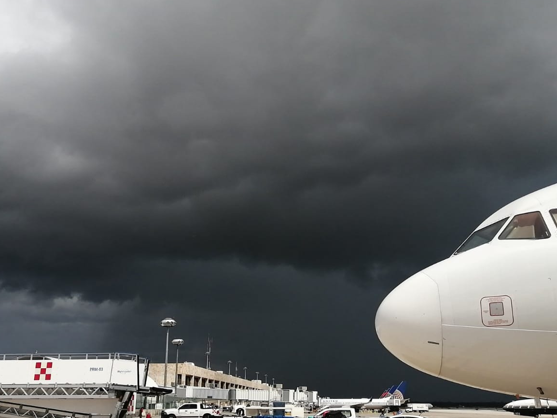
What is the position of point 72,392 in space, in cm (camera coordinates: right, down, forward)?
(-942, 837, 2604)

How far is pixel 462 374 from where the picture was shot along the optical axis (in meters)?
6.57

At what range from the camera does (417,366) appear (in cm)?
680

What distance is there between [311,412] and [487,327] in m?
62.3

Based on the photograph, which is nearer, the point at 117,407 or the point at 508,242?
the point at 508,242

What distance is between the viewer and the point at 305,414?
6277cm

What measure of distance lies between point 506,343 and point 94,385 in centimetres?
2304

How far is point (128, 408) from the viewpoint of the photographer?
2729cm

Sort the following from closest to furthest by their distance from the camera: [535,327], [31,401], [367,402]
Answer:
[535,327]
[31,401]
[367,402]

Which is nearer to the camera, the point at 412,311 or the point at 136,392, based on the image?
the point at 412,311

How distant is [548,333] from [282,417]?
29.5m

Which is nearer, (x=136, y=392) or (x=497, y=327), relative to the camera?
(x=497, y=327)

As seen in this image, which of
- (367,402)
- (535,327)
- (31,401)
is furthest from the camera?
(367,402)

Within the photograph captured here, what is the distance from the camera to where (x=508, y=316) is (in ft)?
20.8

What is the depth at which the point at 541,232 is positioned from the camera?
6.88 meters

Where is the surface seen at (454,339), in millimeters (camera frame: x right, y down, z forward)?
(1921, 1427, 6389)

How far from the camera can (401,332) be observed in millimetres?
6521

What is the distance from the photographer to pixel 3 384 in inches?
1014

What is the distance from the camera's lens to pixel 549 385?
257 inches

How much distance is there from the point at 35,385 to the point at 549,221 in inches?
974

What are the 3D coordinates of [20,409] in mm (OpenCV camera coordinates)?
(-12010, 9320, 26532)

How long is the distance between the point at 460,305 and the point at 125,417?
2526 cm

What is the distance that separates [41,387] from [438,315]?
24.0 meters
